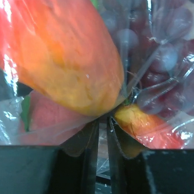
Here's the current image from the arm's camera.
<question>From where the camera is, is the spot at pixel (x=54, y=62) the more distant one compared to the spot at pixel (x=162, y=25)?</question>
<answer>no</answer>
<question>As seen in the photo, which lies farther from the camera: the spot at pixel (x=186, y=55) or the spot at pixel (x=43, y=39)? Answer in a sentence.</question>
<answer>In terms of distance to the camera, between the spot at pixel (x=186, y=55) and the spot at pixel (x=43, y=39) the larger belongs to the spot at pixel (x=186, y=55).</answer>
<question>Which is the closer of the two, the spot at pixel (x=142, y=144) or the spot at pixel (x=184, y=93)? Answer in a sentence.</question>
<answer>Between the spot at pixel (x=142, y=144) and the spot at pixel (x=184, y=93), the one closer to the camera is the spot at pixel (x=142, y=144).</answer>
<question>How far off is the spot at pixel (x=109, y=85) from whoever took this picture? Answer in a sentence.</question>
<answer>The distance between the lens and the spot at pixel (x=109, y=85) is 0.114 m.</answer>
<question>need distance the spot at pixel (x=162, y=25) to the spot at pixel (x=184, y=93)
Answer in a sentence.</question>
<answer>Taking depth into account, the spot at pixel (x=162, y=25) and the spot at pixel (x=184, y=93) are 0.057 m apart.</answer>
<question>What's the length of the vector from the spot at pixel (x=186, y=55) to the spot at pixel (x=142, y=144)? Answer in a sentence.</question>
<answer>The spot at pixel (x=186, y=55) and the spot at pixel (x=142, y=144) sit about 0.087 m from each other.</answer>
